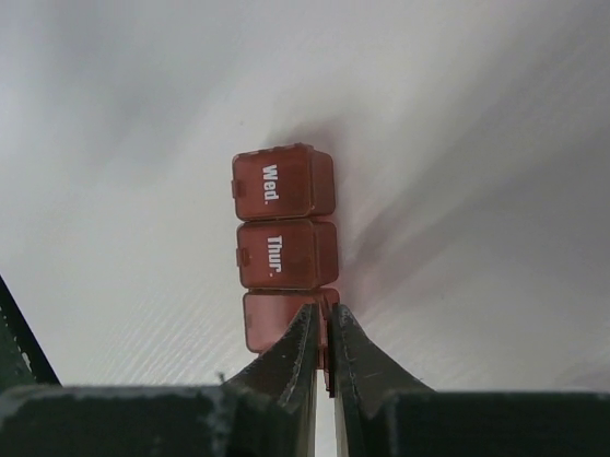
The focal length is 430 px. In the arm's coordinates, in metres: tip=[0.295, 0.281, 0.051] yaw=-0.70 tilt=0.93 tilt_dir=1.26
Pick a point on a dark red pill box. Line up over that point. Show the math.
Dark red pill box: at (281, 183)
Where the gripper would land: (363, 300)
Offset right in the image ≈ -0.022 m
Offset up in the image ≈ 0.048 m
Image right, in the arm's axes = (cos(yaw), sin(yaw)) = (cos(-0.70), sin(-0.70)) = (0.765, -0.644)
Image up, in the arm's axes = (-sin(yaw), cos(yaw)) = (0.644, 0.765)
Move = offset right × image right + offset up × image up = -0.022 × (0.765, -0.644) + 0.048 × (0.644, 0.765) = (0.014, 0.051) m
Target = tip + move = (0.295, 0.281) + (0.014, 0.051) = (0.309, 0.332) m
Distance to move = √(0.014² + 0.051²) = 0.053 m
Lined up before the move (within 0.02 m)? 0.053 ≥ 0.02, so no
